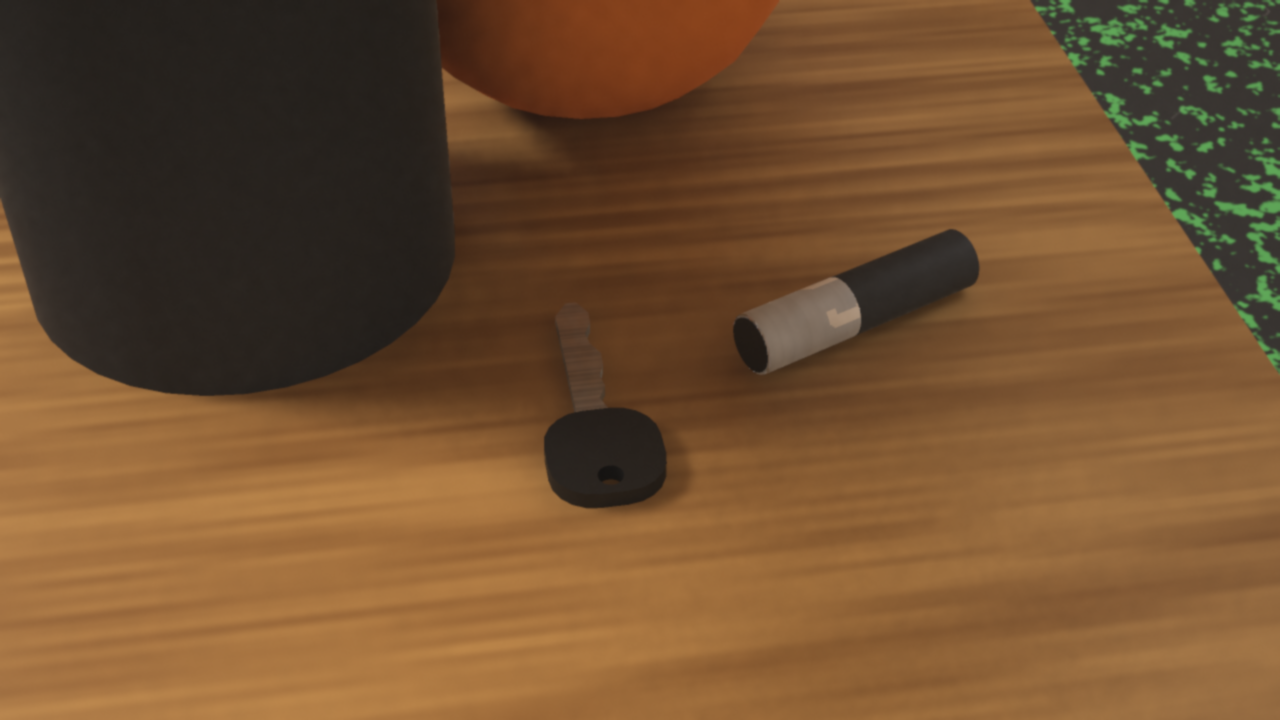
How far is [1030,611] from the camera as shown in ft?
0.758

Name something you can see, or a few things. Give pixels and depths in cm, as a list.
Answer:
- battery [855,301]: 26.7 cm

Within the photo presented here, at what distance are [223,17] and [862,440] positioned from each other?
0.372ft

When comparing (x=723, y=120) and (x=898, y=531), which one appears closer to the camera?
(x=898, y=531)

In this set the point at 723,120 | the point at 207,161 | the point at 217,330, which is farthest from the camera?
the point at 723,120

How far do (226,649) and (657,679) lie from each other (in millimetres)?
59

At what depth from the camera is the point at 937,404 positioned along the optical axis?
0.861 feet

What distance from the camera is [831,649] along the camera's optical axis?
0.740 ft

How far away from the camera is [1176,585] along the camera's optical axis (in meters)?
0.235

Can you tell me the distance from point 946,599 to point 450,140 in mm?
138

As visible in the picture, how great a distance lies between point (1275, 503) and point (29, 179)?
0.628 feet

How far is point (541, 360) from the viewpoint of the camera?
26.9 centimetres

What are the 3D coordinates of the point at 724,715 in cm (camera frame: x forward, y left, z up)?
(21.7, -1.1, -4.7)

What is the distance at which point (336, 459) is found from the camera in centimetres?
25.2

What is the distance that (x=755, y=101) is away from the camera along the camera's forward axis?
32.8 cm

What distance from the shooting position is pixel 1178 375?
0.880ft

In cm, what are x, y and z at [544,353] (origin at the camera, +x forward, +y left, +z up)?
(27.1, 1.6, 0.1)
